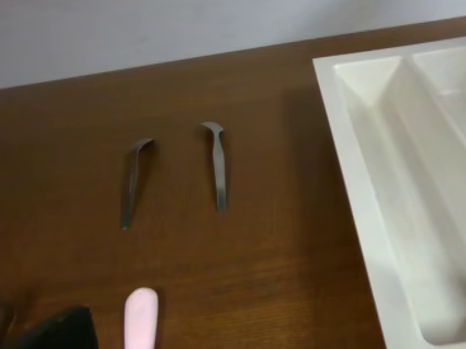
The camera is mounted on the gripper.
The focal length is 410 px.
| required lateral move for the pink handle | left |
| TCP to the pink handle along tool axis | 14 centimeters |
